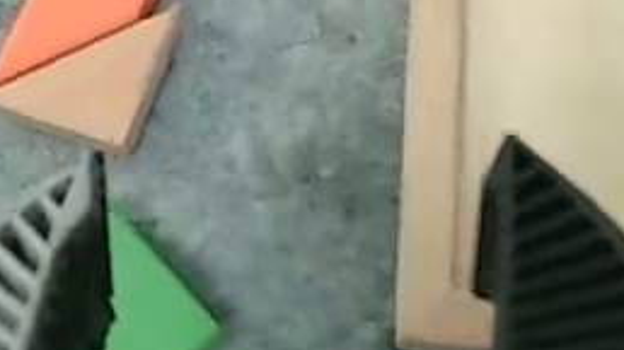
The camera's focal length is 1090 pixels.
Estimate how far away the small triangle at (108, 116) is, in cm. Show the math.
True size ≈ 2.4 cm
Opposite edges: (79, 51), (126, 154)
Size in pixels = √((126 - 79)² + (154 - 51)²) = 113 px
Depth = focal length · true size / size in pixels = 1090 · 2.4 / 113 = 23.2 cm
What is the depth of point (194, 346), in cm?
19.3
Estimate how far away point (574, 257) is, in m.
0.11
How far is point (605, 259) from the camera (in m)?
0.10
